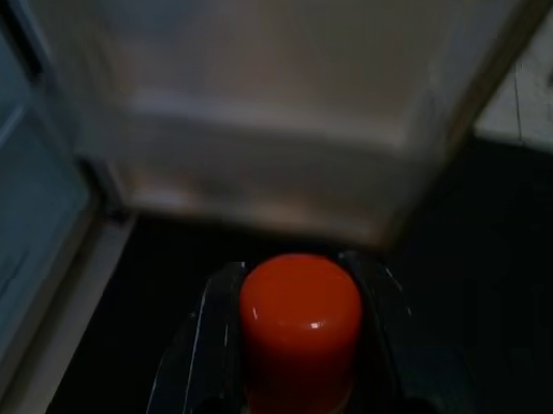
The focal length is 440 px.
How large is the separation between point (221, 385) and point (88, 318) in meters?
0.430

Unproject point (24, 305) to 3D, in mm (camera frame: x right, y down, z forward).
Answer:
(-240, 93, 402)

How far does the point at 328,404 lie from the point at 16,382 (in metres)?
0.431

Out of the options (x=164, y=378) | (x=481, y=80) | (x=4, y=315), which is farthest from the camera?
(x=4, y=315)

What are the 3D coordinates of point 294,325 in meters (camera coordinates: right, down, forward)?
(0.003, 0.020, 0.074)

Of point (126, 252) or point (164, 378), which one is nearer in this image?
point (164, 378)

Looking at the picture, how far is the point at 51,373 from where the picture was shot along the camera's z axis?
41.4 cm

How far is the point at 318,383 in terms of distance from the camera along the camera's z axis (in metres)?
0.079

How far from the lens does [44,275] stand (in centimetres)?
42.0

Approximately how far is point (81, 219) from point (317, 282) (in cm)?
43.0

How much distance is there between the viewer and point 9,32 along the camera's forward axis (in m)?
0.304

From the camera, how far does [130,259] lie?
1.558 ft

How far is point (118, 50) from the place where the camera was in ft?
1.097

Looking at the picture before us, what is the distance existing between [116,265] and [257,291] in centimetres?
42.8

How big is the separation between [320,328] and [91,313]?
430mm

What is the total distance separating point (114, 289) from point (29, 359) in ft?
0.330

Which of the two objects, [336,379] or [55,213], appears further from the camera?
[55,213]

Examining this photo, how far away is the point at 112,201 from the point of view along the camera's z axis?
1.521 ft

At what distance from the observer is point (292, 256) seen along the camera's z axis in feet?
0.304

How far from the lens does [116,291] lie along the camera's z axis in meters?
0.455

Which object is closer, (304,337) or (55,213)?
(304,337)

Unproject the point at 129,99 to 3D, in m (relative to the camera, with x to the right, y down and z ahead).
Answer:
(-0.130, -0.095, 0.372)

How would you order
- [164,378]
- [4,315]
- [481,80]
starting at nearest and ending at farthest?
[164,378] < [481,80] < [4,315]
